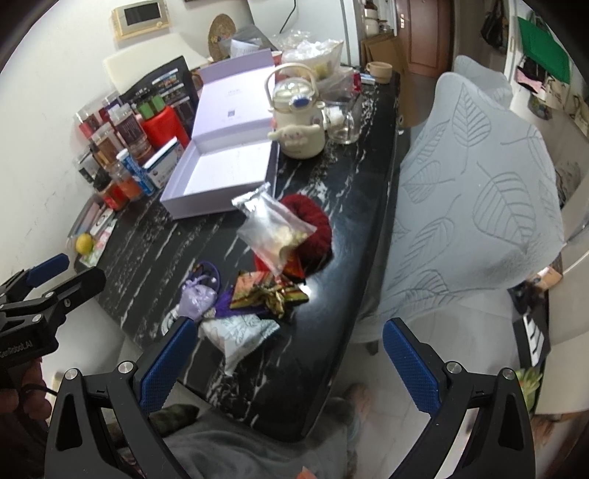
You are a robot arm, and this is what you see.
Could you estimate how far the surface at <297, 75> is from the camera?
The depth is 47.7 cm.

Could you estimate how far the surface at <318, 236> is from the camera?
The depth is 29.8 cm.

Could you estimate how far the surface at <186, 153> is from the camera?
The depth is 46.9 cm.

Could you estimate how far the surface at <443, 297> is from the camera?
The depth is 24.2 cm.

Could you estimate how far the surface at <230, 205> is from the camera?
The depth is 39.8 cm.

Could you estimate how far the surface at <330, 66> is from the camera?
The depth is 44.7 cm.

